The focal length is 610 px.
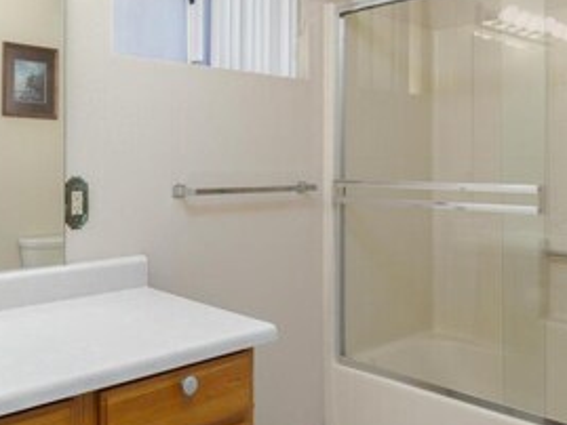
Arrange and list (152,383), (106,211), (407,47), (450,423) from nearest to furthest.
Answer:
(152,383) → (106,211) → (450,423) → (407,47)

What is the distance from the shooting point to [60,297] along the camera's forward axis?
1.62m

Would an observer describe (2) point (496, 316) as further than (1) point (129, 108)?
Yes

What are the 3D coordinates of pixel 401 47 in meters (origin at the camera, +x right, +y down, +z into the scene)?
(0.48, -0.71, 2.63)

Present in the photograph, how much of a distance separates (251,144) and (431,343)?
1208 mm

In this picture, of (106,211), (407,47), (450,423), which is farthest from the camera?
(407,47)

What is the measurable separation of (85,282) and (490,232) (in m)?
1.63

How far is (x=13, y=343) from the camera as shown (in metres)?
1.27

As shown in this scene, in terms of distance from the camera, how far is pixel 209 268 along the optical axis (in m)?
2.08

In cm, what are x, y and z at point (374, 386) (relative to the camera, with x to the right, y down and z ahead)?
(32, 64, 243)

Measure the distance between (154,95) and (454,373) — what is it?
1.59m

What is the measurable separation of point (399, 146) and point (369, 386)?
101 cm

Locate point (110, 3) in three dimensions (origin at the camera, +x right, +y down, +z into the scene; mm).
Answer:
(-523, -635, 1730)

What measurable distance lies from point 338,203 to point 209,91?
2.47ft

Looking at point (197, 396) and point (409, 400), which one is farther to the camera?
point (409, 400)

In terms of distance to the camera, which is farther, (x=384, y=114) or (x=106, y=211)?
(x=384, y=114)

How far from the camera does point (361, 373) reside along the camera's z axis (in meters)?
2.48

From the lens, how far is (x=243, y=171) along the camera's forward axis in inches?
85.9

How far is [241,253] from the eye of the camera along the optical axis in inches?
86.2

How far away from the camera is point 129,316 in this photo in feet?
4.98

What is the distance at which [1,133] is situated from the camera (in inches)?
60.0

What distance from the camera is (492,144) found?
8.42 feet

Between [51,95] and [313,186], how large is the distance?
1125mm
